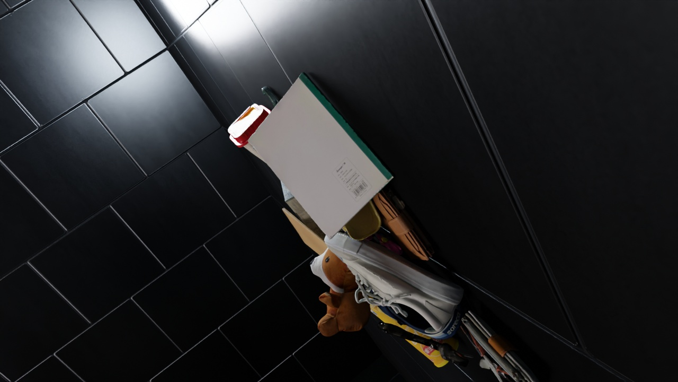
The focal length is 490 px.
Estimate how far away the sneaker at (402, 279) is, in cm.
77.9
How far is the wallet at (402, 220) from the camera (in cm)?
76.4
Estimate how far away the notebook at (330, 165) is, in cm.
73.1
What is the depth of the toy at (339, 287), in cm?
92.5
